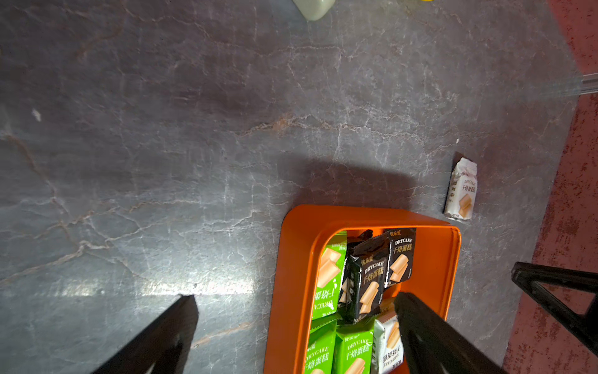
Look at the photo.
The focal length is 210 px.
Suppose someone stood far beyond both objects, looking straight back toward the camera. Which would be nearer to them, the black packet at pixel x=368, y=259 or the white packet at pixel x=464, y=178? Answer: The white packet.
If this photo were flipped top-to-bottom, would the white packet at pixel x=464, y=178 appear to the right or left of the black packet at pixel x=368, y=259? Answer: Right.
Tap the black packet at pixel x=368, y=259 on its left side, camera view. Does the black packet at pixel x=368, y=259 end up closer or farther, relative to the white packet at pixel x=464, y=178? Answer: Closer.
